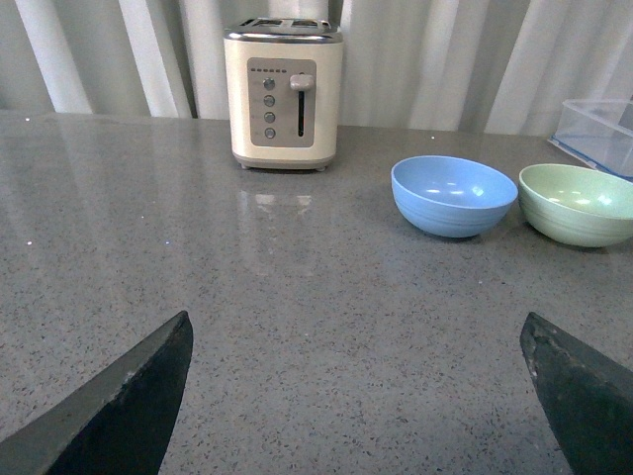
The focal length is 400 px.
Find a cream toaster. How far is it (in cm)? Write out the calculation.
Location: (284, 61)
Edges: (228, 92), (338, 95)
Apparent span = √((338 − 228)² + (95 − 92)²) = 110 px
Real span ≈ 14.1 cm
Distance from the camera = focal length × real span / apparent span = 400 × 14.1 / 110 = 51.3 cm
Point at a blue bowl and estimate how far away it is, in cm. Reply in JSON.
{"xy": [433, 185], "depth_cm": 48.9}
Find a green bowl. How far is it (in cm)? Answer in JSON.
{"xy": [564, 215], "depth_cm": 39.2}
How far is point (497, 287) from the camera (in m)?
0.366
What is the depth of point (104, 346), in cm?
28.8
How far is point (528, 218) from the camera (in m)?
0.438
